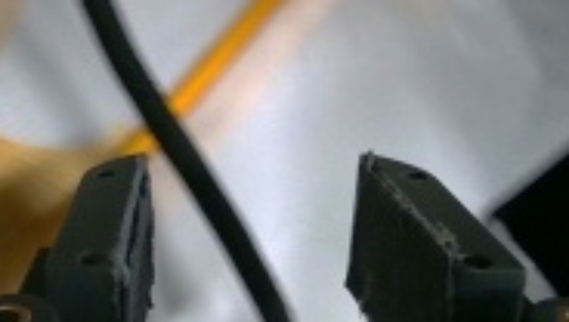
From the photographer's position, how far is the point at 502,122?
0.228m

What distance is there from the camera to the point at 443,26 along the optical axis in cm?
22.1

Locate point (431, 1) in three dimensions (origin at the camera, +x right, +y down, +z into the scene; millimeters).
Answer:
(46, -50, 221)

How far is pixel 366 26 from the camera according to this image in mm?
190

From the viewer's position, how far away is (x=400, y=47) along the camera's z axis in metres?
0.200

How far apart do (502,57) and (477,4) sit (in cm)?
2.0

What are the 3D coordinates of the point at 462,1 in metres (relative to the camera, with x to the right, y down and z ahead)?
(0.058, -0.053, 0.234)

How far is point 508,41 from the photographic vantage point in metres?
0.243

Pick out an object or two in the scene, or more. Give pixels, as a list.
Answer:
- black cable (159, 109)

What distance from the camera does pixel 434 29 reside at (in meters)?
0.216

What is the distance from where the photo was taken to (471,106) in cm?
21.8

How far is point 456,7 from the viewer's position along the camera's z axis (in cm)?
23.1
